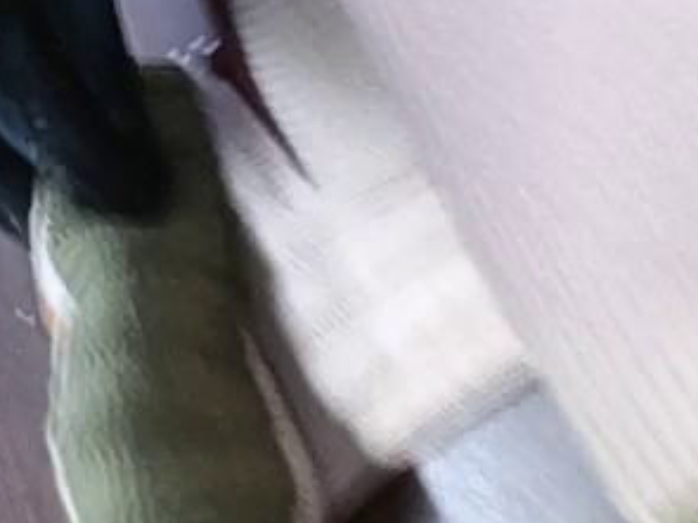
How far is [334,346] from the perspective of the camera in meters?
0.108

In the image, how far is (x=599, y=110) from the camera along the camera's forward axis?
10.1cm

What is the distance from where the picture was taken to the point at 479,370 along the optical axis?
0.331 ft

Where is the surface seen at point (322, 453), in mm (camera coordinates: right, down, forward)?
(-3, 26, 107)

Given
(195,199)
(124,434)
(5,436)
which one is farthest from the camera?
(5,436)

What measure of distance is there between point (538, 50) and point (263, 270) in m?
0.050

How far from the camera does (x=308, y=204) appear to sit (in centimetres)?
11.4

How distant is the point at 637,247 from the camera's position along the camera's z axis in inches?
3.72

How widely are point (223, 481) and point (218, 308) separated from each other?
0.084 feet

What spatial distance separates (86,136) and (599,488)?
0.078 metres

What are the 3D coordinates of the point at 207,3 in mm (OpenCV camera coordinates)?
(-28, -52, 153)

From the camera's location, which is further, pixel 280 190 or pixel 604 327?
pixel 280 190

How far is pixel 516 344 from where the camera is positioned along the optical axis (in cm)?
9.9

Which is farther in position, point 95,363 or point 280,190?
point 280,190

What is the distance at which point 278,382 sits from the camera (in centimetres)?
11.1

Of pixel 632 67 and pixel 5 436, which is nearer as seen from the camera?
pixel 632 67

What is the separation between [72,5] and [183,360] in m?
0.056

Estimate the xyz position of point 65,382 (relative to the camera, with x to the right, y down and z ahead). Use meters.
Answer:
(-0.036, 0.016, 0.097)

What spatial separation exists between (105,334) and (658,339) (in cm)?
6.8

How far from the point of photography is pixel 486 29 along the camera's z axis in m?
0.110

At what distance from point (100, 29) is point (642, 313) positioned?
0.085 metres

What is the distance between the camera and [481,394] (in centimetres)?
10.2

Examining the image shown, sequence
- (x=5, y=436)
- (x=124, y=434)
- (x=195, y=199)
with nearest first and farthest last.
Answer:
1. (x=124, y=434)
2. (x=195, y=199)
3. (x=5, y=436)
